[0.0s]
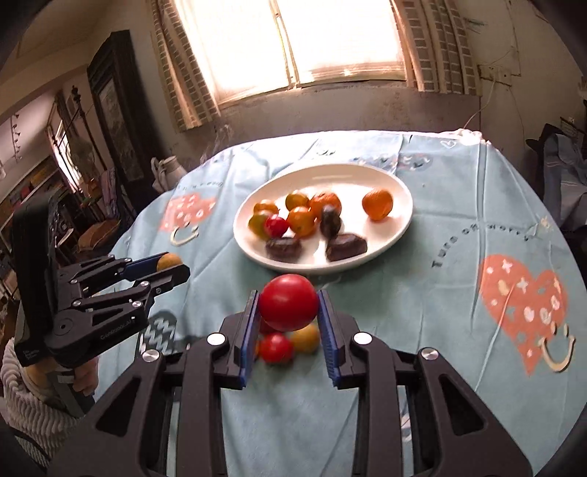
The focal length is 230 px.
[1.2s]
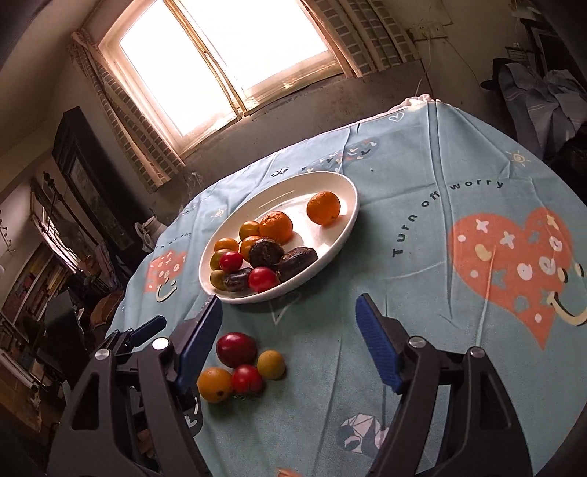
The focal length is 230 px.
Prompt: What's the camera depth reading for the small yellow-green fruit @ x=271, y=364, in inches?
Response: 6.8 inches

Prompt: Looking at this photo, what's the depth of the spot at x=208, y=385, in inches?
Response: 6.7 inches

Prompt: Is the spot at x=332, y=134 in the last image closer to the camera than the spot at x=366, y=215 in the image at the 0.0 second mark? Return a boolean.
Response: false

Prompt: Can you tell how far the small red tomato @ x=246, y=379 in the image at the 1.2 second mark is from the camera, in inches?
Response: 6.6 inches

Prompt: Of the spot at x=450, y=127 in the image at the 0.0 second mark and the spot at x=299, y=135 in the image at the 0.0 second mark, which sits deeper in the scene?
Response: the spot at x=450, y=127 in the image at the 0.0 second mark

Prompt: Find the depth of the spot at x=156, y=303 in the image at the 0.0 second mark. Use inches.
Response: 11.0 inches

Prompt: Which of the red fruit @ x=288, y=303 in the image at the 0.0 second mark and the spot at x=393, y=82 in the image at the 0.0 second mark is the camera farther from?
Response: the spot at x=393, y=82 in the image at the 0.0 second mark

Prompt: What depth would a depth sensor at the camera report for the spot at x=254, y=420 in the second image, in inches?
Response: 5.9 inches

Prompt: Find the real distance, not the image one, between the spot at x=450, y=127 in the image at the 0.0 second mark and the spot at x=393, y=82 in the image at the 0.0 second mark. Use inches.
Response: 13.5 inches

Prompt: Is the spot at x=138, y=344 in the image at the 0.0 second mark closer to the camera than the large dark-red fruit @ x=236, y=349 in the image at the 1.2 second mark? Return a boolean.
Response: false

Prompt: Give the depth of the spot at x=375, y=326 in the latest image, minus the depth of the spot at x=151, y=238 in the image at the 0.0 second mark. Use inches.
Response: -12.0 inches

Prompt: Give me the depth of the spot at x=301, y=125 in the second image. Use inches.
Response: 39.1 inches

